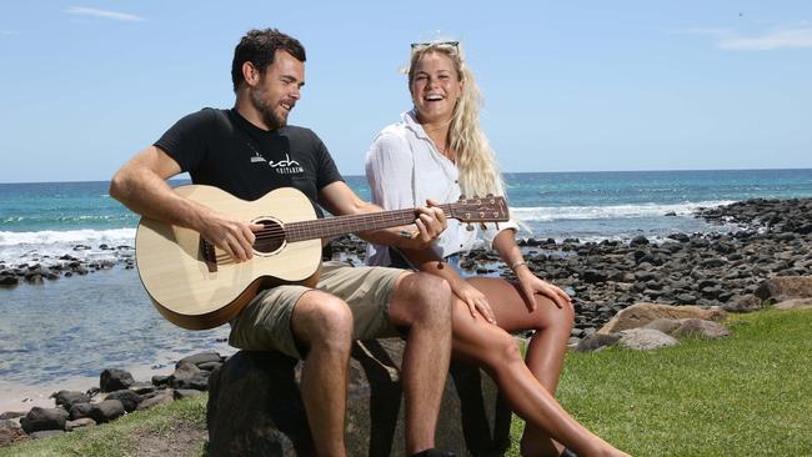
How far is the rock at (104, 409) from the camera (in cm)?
899.2
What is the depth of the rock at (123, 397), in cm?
948.4
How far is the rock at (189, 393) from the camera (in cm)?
930.5
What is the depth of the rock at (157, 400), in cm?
935.2
